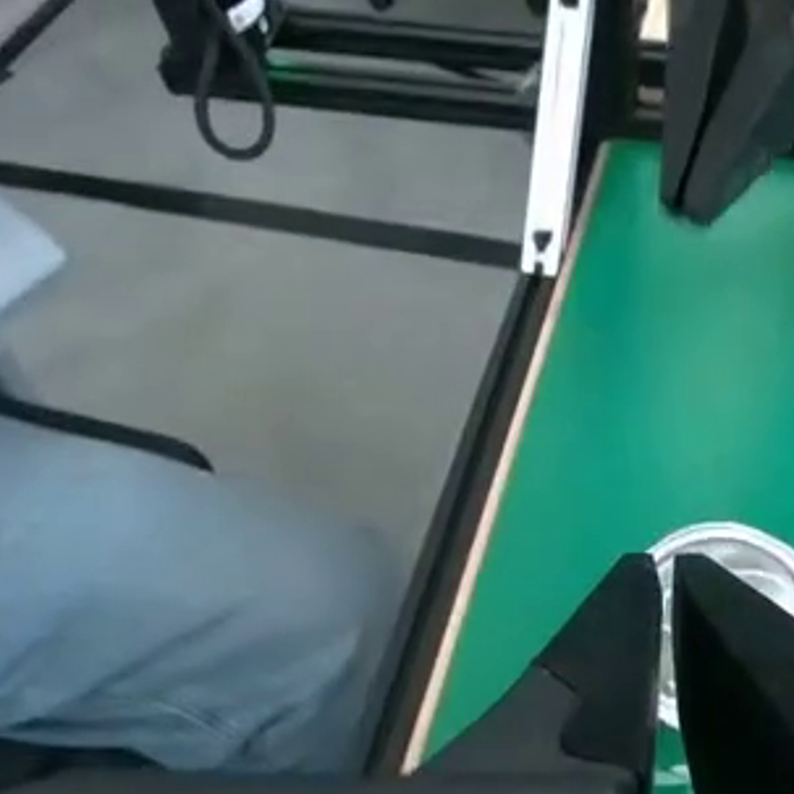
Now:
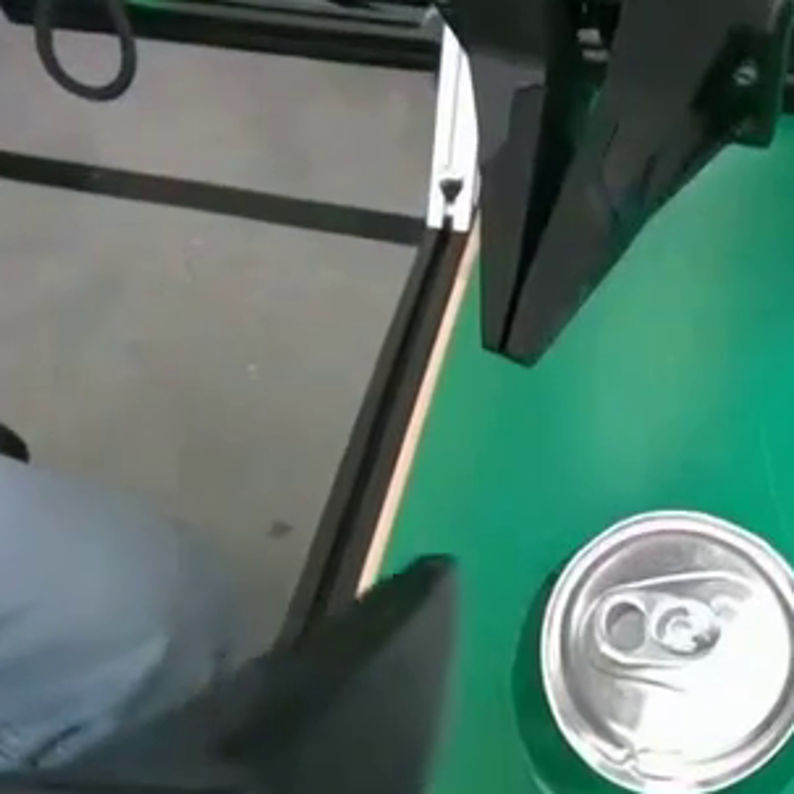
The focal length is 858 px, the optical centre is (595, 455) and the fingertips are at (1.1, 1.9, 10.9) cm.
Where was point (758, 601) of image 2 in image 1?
[787, 594]
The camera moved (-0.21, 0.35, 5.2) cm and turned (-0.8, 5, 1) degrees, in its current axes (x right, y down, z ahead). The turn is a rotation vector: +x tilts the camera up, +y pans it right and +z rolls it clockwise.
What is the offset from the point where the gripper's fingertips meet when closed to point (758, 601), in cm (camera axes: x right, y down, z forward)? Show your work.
Match in image 1: (787, 594)
Lens distortion: small
Without the rotation = (787, 594) rotated by (0.8, -5, -1) degrees = (712, 577)
Parallax in x = 712 − 758 = -46 px
Pixels from centre = 712 − 595 = 117 px
Depth = (focal length × move right − pixels from centre × move ahead) / parallax = (858 × (-0.21) − 117 × 5.2) / (-46) = (-180.18 − 608.4) / (-46) = -788.58 / (-46) = 17.1 cm
Right of the camera = (x − centre x) × depth / focal length = (758 − 595) × 17.1 / 858 = 3.2 cm
Down from the camera = (y − centre y) × depth / focal length = (601 − 455) × 17.1 / 858 = 2.9 cm
From the fingertips = (right, down, depth) − fingertips = (3.2, 2.9, 17.1) − (1.1, 1.9, 10.9) = (2.1, 1.0, 6.2) cm
Would the fingertips close on that exact spot? no
